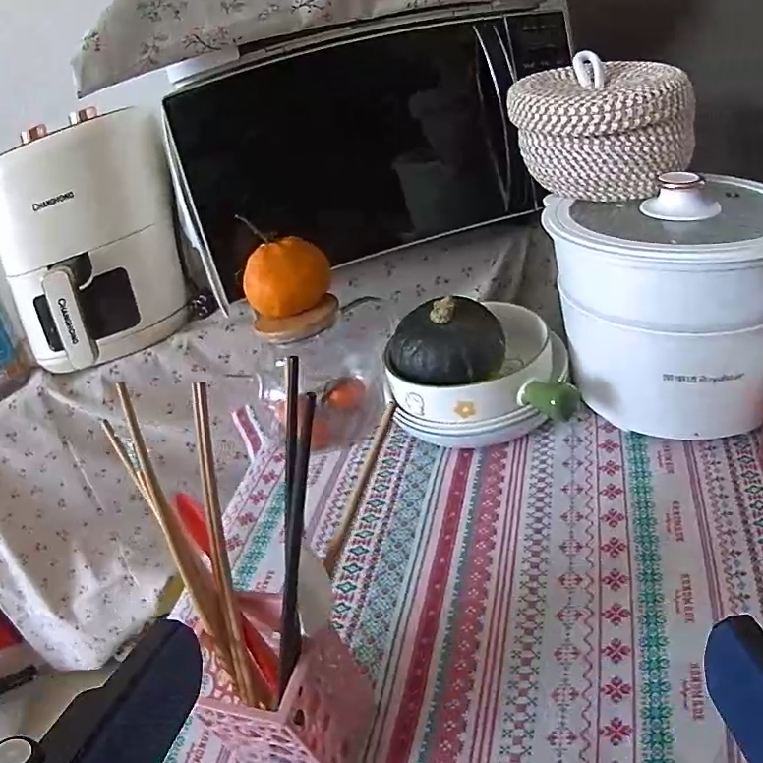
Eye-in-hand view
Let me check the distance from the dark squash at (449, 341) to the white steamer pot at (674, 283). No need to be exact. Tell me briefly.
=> Around 19 cm, point to point.
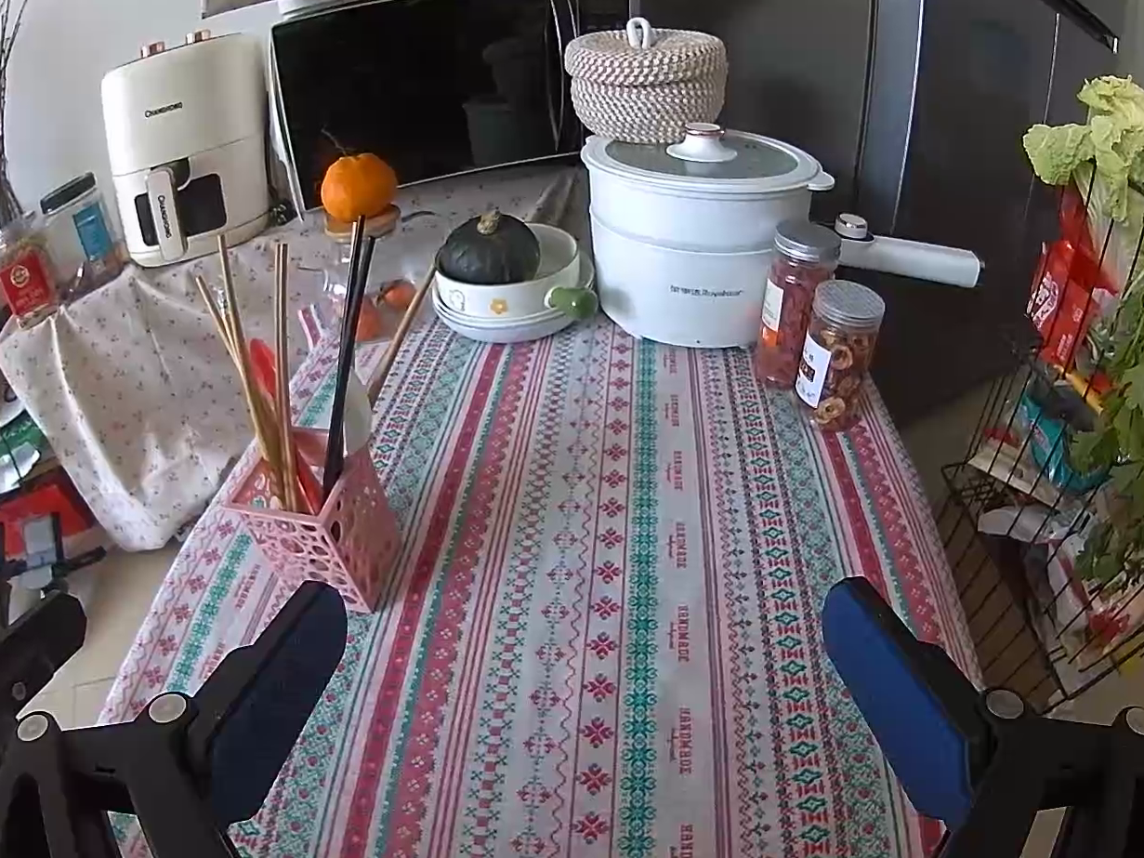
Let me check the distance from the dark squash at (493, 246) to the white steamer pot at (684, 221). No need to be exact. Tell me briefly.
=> Around 19 cm, point to point.
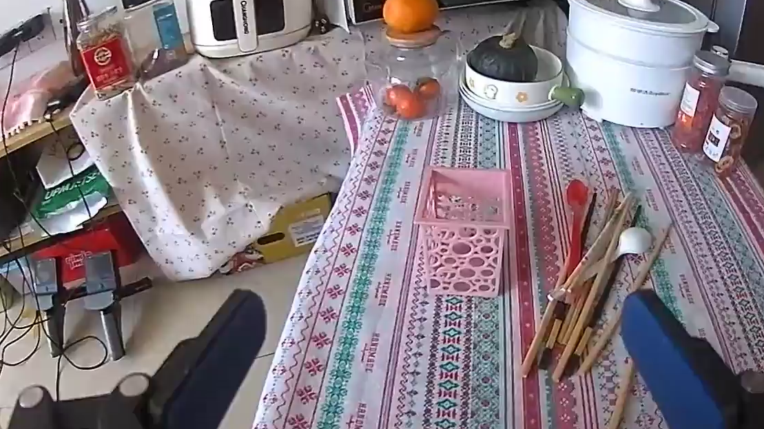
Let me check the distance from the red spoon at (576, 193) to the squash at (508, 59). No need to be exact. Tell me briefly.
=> Around 22 cm, point to point.
